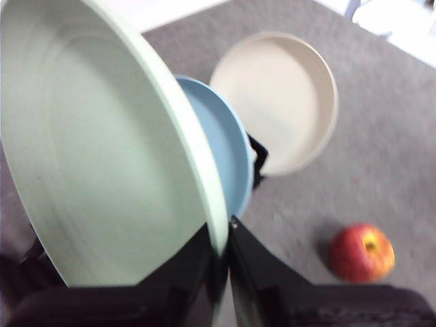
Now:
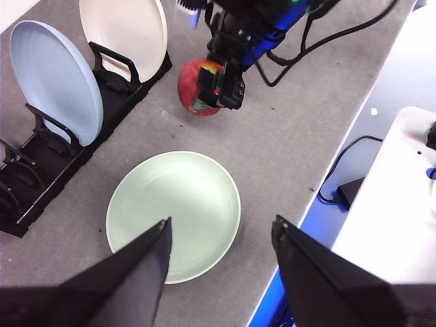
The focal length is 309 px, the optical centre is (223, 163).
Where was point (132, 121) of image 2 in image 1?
hidden
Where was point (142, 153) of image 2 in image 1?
hidden
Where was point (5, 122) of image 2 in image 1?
hidden
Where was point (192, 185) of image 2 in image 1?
out of view
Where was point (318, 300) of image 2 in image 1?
on the gripper
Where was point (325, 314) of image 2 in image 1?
on the gripper
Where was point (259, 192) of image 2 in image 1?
out of view
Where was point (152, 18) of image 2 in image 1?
[308, 113]
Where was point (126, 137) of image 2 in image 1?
hidden
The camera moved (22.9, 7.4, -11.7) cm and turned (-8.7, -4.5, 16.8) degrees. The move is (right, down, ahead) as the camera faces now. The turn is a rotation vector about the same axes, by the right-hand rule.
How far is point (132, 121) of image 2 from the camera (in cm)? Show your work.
In image 1: hidden, so can't triangulate
Depth by eye ≈ 56.2 cm
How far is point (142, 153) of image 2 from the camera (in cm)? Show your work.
In image 1: hidden, so can't triangulate
Depth by eye ≈ 53.1 cm
